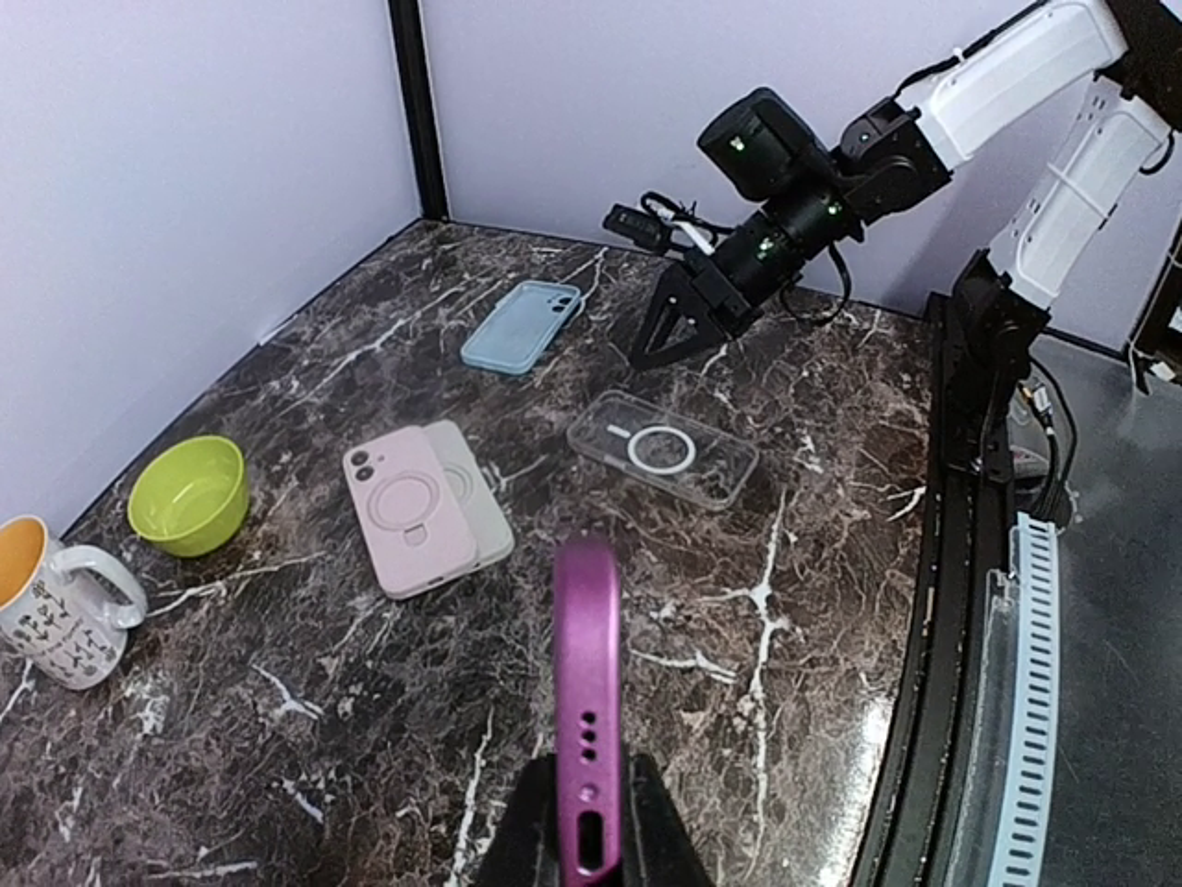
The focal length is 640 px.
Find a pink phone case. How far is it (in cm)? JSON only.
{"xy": [420, 544], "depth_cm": 43.7}
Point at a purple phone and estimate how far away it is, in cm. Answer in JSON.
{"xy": [588, 740], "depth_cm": 6.7}
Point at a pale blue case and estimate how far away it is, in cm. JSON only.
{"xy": [527, 318], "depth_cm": 65.7}
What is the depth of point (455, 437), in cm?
52.9
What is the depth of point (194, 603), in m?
0.430
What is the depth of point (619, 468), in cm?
50.9
